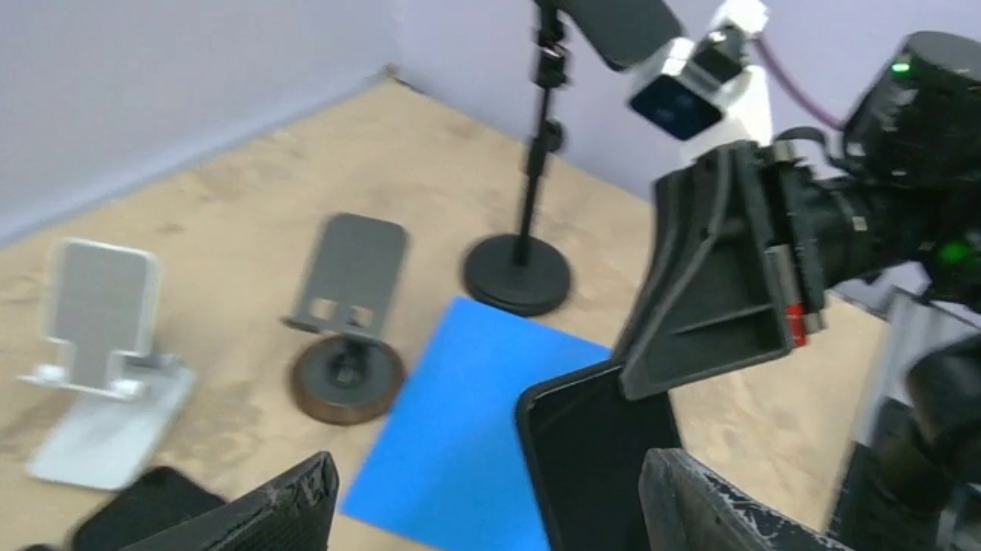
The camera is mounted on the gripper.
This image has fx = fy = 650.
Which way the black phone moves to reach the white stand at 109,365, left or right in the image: left.
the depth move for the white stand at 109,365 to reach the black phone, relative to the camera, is closer
